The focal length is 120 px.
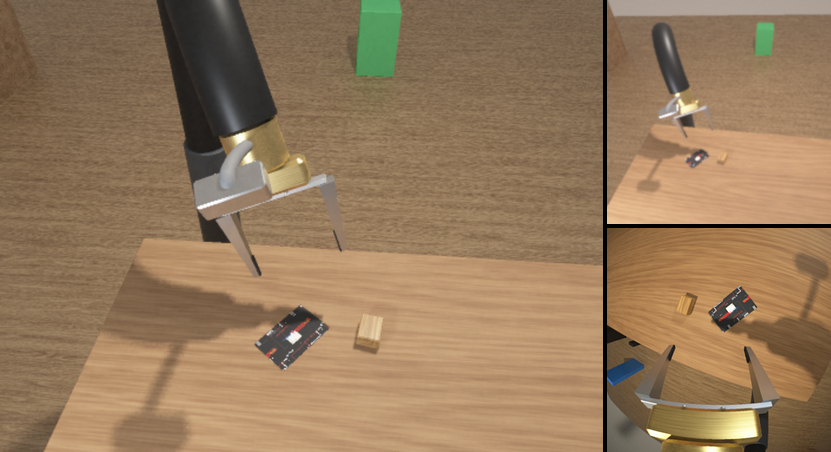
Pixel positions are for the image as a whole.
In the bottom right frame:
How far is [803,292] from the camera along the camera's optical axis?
7.14 inches

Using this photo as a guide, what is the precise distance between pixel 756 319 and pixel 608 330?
6.681 ft

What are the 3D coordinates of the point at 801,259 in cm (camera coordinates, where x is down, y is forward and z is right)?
(-15.7, 16.4, 16.1)

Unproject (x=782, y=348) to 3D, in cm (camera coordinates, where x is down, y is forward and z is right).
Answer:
(1.6, 22.1, 12.7)

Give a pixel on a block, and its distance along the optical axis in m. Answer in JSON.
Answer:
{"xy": [685, 305], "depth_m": 0.239}

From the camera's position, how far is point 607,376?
1.129 m

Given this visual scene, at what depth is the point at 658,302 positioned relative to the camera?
280 mm

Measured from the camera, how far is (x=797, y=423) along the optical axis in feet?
3.785

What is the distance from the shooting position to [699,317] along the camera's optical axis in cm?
25.7

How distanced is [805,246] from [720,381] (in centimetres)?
134.3

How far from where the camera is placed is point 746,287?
0.701 ft

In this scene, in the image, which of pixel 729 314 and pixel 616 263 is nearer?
pixel 729 314

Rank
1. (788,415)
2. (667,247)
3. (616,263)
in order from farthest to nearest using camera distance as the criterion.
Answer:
(788,415) → (616,263) → (667,247)

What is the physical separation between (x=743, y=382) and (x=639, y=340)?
337 mm

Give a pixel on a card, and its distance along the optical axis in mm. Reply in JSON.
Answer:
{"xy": [732, 309], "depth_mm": 232}

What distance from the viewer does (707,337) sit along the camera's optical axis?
26.3 centimetres

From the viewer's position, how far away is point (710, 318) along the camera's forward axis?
25.0 cm

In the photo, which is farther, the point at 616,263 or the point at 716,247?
the point at 616,263

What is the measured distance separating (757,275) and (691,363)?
247mm
